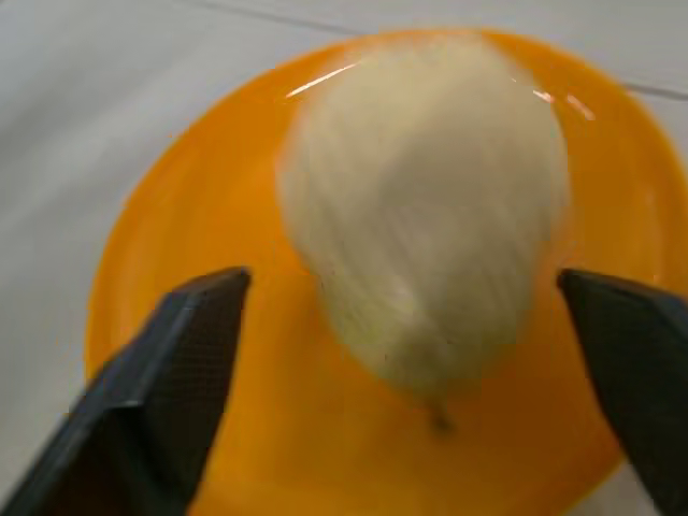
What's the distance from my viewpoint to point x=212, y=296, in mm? 78 millimetres.
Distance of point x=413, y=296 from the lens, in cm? 8.9 centimetres.
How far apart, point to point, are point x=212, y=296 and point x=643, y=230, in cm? 11.9 centimetres.
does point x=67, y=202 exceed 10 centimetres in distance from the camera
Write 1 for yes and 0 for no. 1
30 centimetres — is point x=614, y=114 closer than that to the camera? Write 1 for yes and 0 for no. 1
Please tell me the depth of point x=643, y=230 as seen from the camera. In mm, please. 120 millimetres.
